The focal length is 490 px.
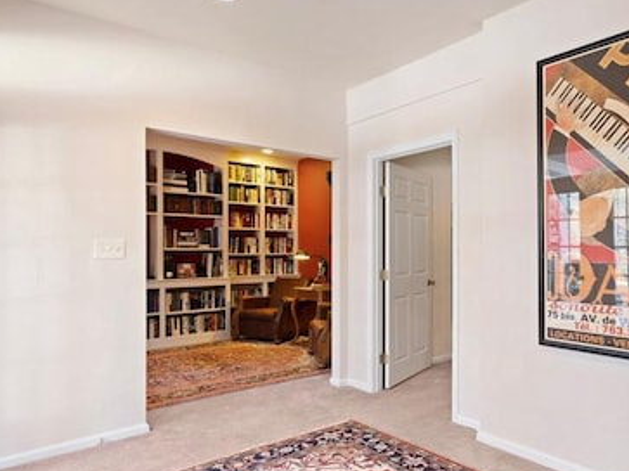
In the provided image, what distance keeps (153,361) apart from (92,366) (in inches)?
89.4

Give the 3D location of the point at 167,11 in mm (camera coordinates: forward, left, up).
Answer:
(3209, 831, 1324)

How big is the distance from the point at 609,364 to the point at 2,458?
10.8ft

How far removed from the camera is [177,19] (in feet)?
10.9

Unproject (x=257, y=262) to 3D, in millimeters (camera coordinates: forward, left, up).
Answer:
(7275, 744, -394)

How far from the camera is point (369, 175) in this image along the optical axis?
13.9ft

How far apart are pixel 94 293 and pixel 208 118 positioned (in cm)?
140

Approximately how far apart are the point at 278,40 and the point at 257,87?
0.54 metres

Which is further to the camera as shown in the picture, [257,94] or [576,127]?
[257,94]

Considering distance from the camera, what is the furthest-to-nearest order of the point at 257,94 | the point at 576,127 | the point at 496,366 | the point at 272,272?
1. the point at 272,272
2. the point at 257,94
3. the point at 496,366
4. the point at 576,127

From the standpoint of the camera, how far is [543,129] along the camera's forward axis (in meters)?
2.55

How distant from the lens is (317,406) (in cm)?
381

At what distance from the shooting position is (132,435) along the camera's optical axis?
340 centimetres

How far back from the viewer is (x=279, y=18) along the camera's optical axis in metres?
3.19

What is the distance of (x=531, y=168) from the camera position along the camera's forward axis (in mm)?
2643

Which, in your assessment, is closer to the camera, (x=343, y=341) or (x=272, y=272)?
(x=343, y=341)

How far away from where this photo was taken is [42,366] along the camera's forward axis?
3.21 meters

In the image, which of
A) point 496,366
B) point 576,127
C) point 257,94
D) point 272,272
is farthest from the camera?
point 272,272

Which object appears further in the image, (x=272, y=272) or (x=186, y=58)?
(x=272, y=272)

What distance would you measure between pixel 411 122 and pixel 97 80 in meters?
2.09

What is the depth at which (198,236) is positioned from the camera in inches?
267

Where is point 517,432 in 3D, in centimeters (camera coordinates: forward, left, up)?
(267, -118, -115)

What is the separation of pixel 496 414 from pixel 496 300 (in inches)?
27.3
